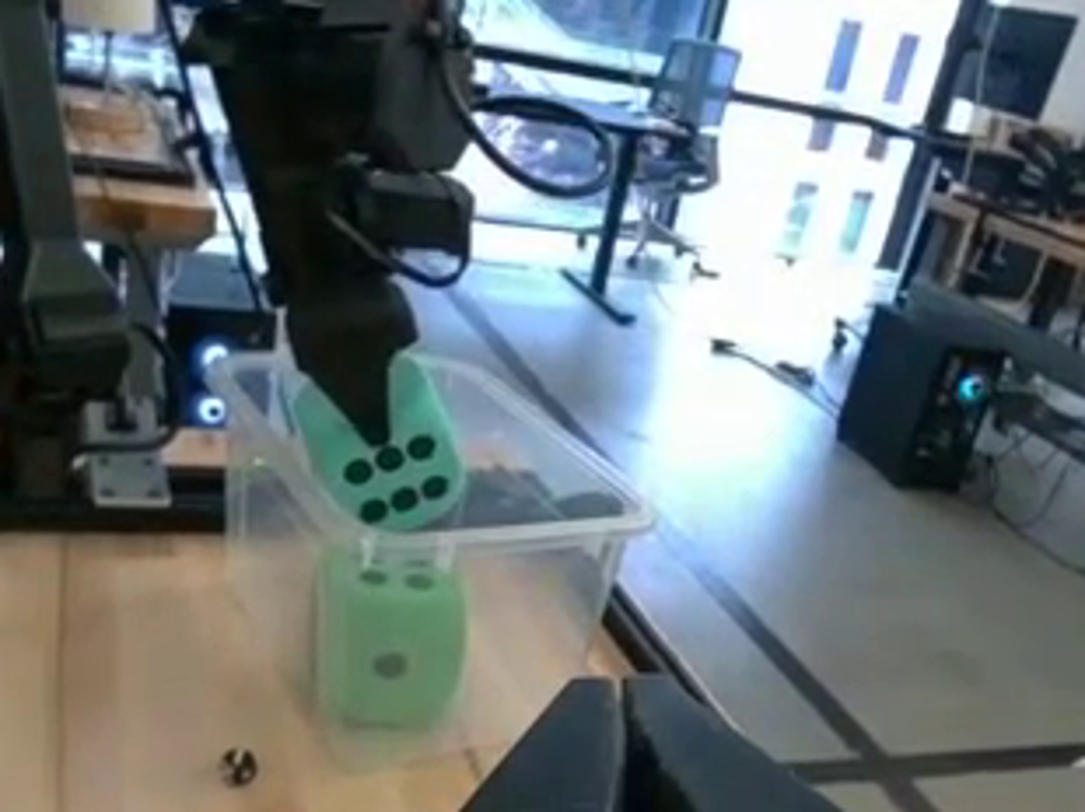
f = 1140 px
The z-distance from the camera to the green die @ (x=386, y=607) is 55 centimeters.
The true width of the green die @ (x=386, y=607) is 7 centimeters.
